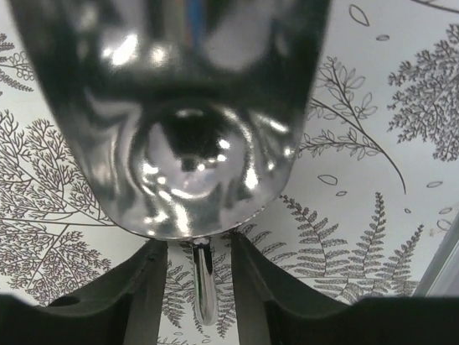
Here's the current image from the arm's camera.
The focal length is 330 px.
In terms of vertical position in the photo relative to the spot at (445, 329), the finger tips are further up.
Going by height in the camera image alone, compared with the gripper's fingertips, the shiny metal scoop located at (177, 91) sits higher.
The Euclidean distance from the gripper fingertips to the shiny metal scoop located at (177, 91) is 3 in.
